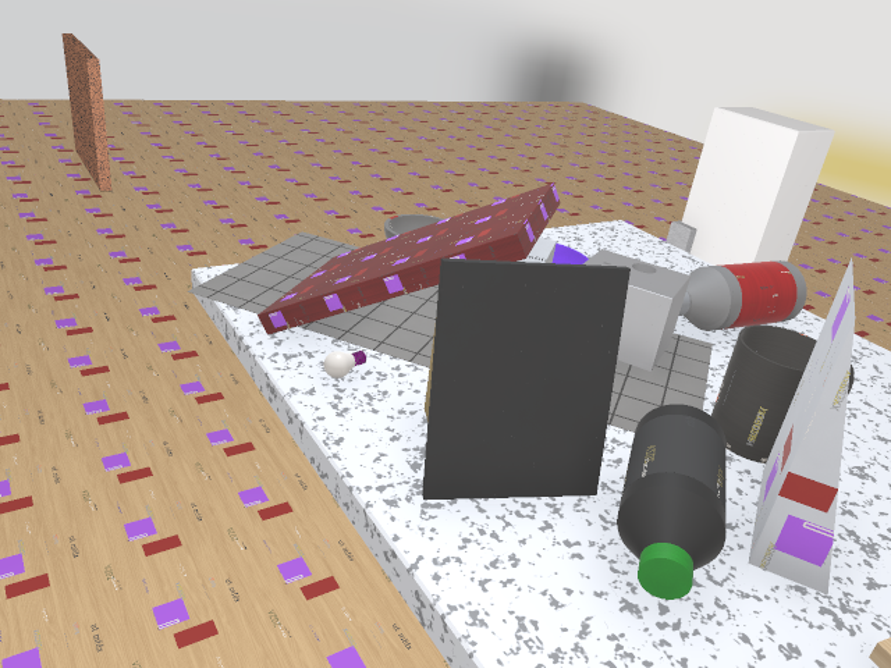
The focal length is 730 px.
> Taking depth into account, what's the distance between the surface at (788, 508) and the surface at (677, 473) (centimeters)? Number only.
7.4
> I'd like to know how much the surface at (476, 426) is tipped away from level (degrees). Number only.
77
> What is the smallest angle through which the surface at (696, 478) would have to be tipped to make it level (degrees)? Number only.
13
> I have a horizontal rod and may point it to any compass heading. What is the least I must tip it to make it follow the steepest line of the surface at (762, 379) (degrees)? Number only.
90
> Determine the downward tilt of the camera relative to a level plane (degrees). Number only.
28
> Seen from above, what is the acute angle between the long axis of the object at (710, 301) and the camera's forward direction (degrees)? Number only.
62
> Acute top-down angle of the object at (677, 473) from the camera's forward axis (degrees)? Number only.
16
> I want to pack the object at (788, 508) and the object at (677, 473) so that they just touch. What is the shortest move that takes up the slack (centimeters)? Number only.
2.5
